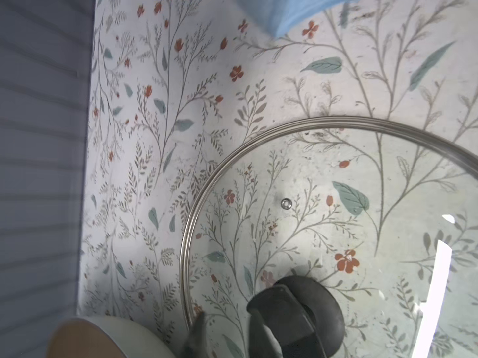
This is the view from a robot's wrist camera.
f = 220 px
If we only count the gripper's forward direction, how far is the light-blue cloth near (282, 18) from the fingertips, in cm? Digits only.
20.3
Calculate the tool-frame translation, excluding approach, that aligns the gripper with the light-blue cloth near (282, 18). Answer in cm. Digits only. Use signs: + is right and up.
5.4, 13.6
